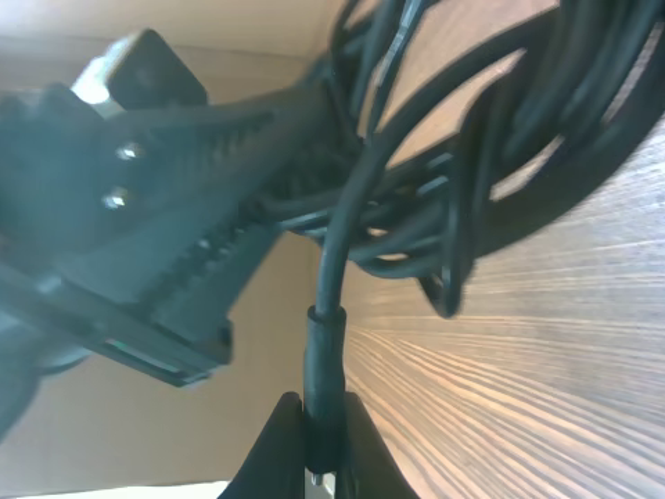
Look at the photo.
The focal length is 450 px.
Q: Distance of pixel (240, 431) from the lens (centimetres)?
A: 79.7 centimetres
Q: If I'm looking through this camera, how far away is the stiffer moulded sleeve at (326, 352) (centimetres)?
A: 8.0 centimetres
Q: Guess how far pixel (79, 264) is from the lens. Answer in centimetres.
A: 10.9 centimetres
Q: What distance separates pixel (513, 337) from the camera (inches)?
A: 10.9 inches
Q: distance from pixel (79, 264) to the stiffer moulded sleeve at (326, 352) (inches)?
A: 2.7 inches
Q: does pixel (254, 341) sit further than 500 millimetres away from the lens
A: yes
